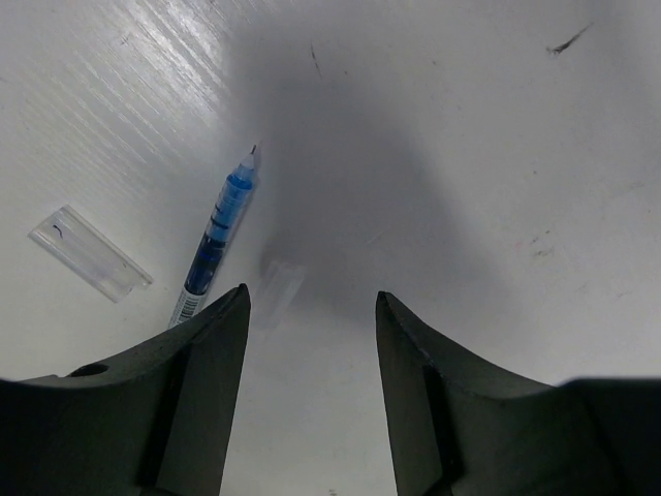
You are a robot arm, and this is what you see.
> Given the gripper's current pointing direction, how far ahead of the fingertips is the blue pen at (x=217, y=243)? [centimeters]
The blue pen at (x=217, y=243): 1.6 cm.
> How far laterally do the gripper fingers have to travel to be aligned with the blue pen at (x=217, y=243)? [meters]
That's 0.036 m to the left.
